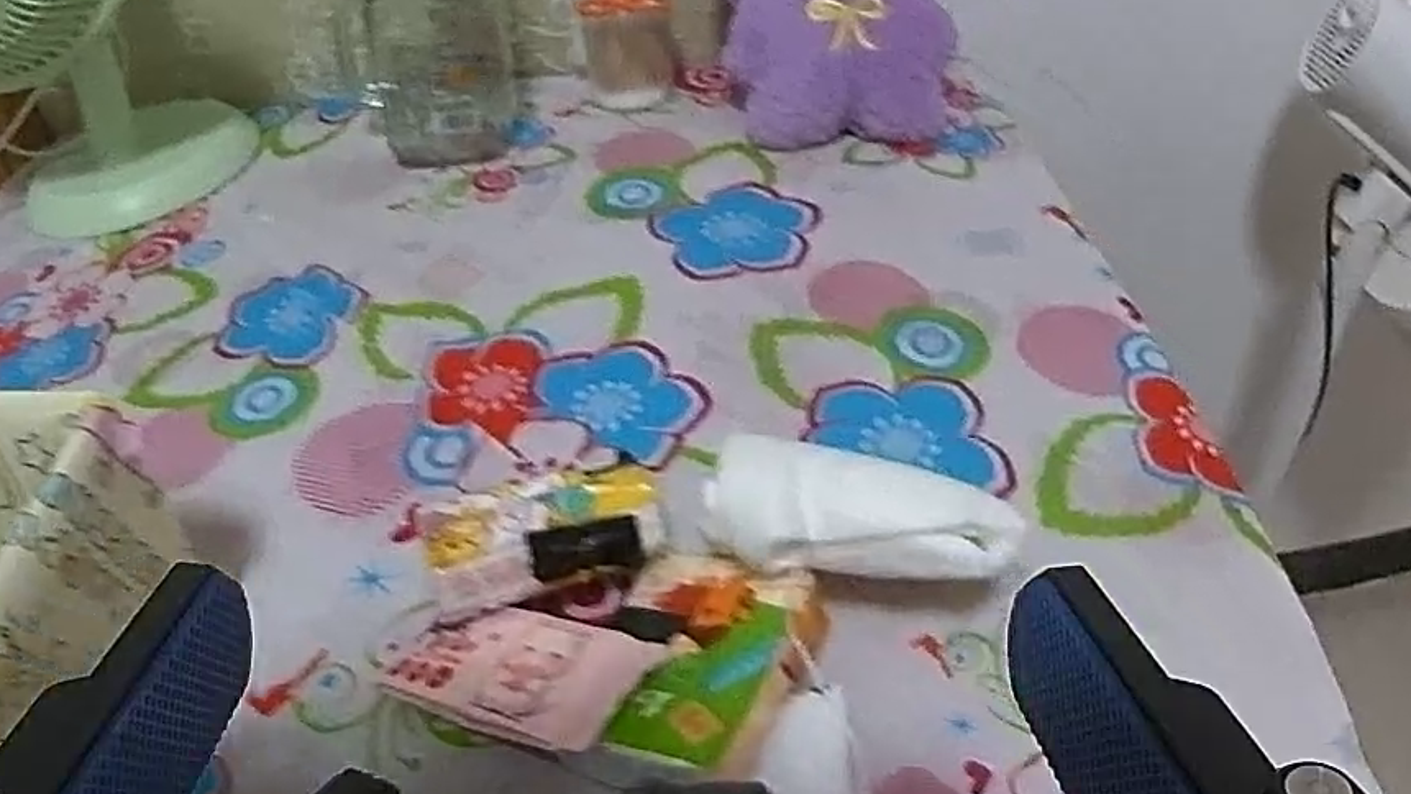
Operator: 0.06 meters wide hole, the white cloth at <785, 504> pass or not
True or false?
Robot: True
